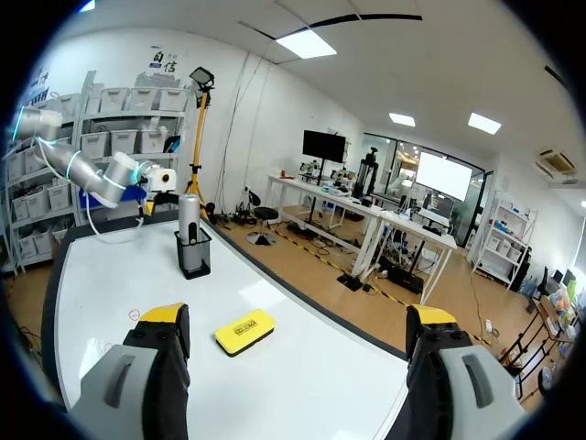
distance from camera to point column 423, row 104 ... 2492 millimeters
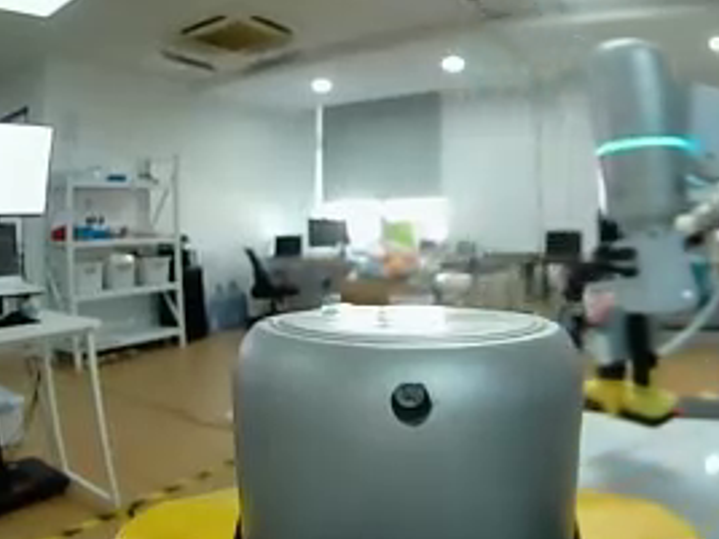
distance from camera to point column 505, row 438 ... 69 millimeters
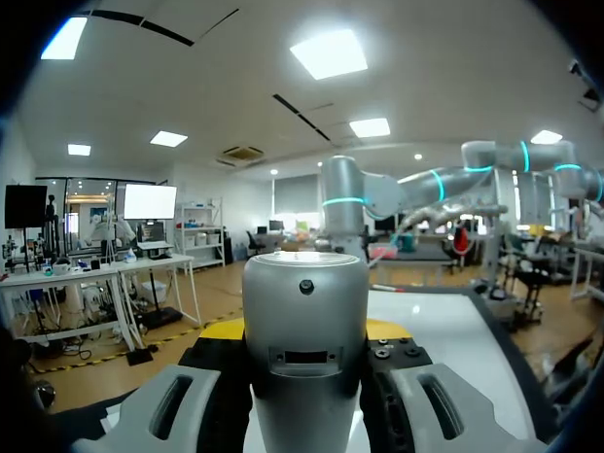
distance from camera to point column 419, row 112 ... 2311 millimeters
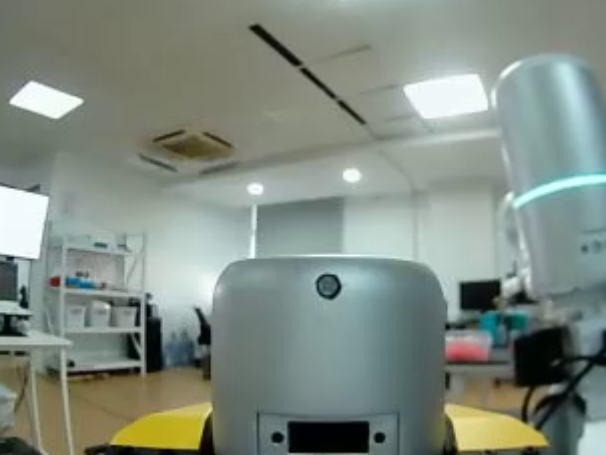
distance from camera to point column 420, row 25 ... 2391 millimeters
